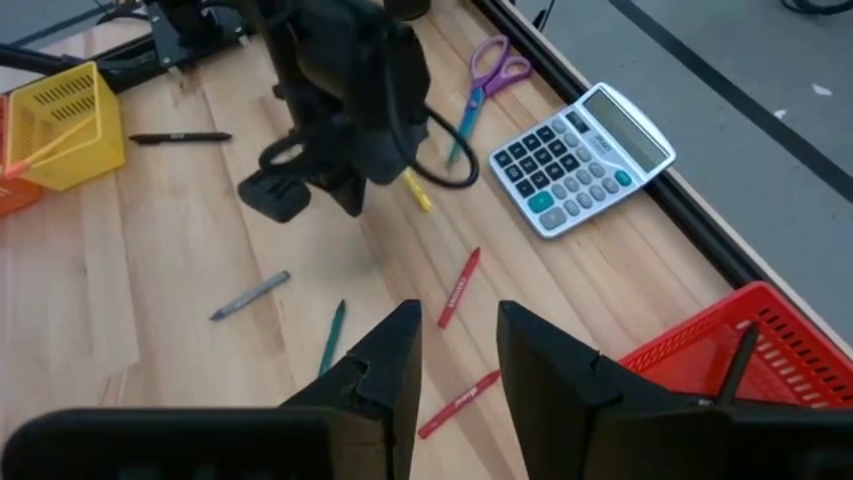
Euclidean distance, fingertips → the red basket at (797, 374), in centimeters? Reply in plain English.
The separation between the fingertips and the red basket at (797, 374) measures 36.1 centimeters.
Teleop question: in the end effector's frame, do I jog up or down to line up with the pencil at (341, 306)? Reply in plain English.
For pointing at the pencil at (341, 306), the required vertical shift in the gripper's frame is down.
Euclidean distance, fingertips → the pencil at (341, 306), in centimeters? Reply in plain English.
The separation between the fingertips and the pencil at (341, 306) measures 32.5 centimeters.
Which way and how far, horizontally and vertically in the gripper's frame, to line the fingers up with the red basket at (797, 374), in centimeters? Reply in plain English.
The in-plane displacement from the gripper axis to the red basket at (797, 374) amounts to 27.6 centimeters to the right and 15.3 centimeters down.
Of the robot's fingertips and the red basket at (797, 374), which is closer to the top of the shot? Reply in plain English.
The robot's fingertips are nearer the top of the shot than the red basket at (797, 374).
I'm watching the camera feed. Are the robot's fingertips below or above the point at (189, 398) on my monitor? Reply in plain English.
In the image, the robot's fingertips are above the point at (189, 398).
